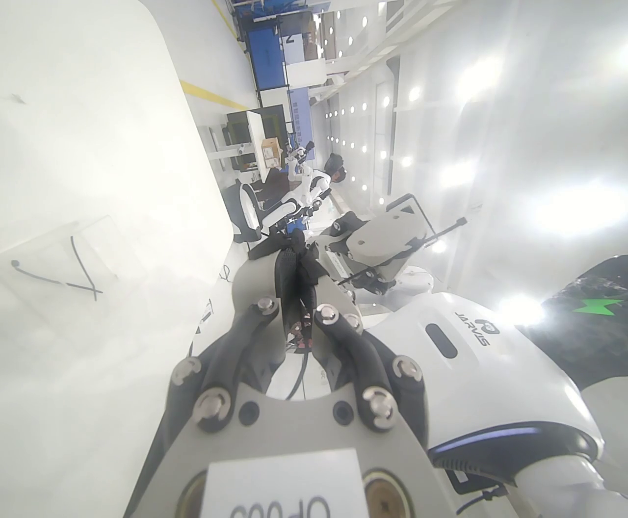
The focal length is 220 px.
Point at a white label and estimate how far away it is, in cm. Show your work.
Location: (319, 484)
Endpoints: (206, 483), (361, 483)
Size in the image = 361 - 206 = 155 px
Actual size ≈ 3.4 cm
Distance from the camera = focal length * actual size / size in the image = 220 * 3.4 / 155 = 4.8 cm
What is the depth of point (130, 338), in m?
0.31
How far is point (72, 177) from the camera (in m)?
0.27
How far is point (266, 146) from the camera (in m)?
2.21
